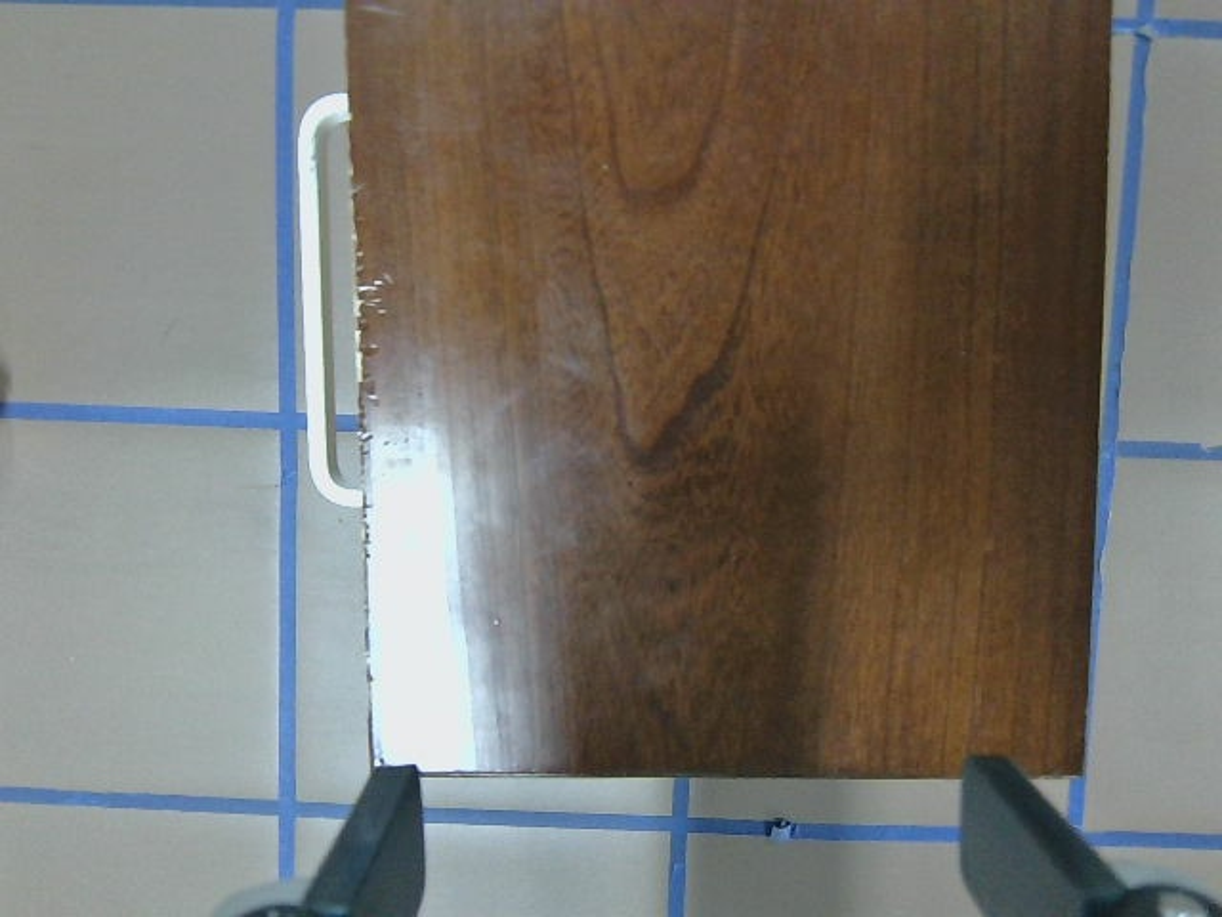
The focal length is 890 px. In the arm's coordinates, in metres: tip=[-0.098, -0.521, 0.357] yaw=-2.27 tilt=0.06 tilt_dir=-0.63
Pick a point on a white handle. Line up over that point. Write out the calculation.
White handle: pixel (325, 115)
Spot straight below the gripper: (656, 599)
Error right in the image ≈ -0.128 m
Error up in the image ≈ 0.189 m
Image right, in the arm's axes = (cos(yaw), sin(yaw)) = (cos(-2.27), sin(-2.27)) = (-0.644, -0.765)
Image up, in the arm's axes = (-sin(yaw), cos(yaw)) = (0.765, -0.644)
Move = error right · image right + error up · image up = -0.128 · (-0.644, -0.765) + 0.189 · (0.765, -0.644) = (0.227, -0.024) m
Goal = tip + move = (-0.098, -0.521) + (0.227, -0.024) = (0.129, -0.545) m
Length of the move = √(0.227² + (-0.024)²) = 0.228 m
Lined up before the move (within 0.02 m)? 0.228 ≥ 0.02, so no
